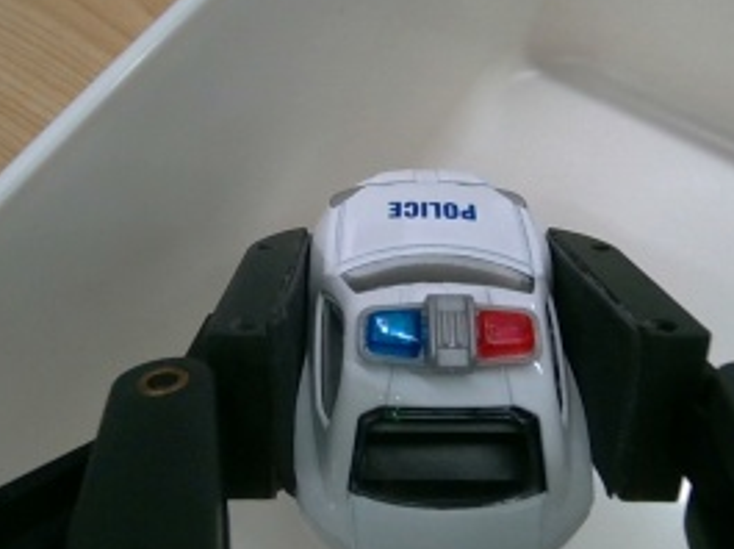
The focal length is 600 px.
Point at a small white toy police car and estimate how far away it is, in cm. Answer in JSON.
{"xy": [441, 356], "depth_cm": 7.5}
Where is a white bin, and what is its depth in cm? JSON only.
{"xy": [677, 90], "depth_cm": 16.6}
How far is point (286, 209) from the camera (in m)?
0.123
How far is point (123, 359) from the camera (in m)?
0.101
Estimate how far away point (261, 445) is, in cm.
7.5
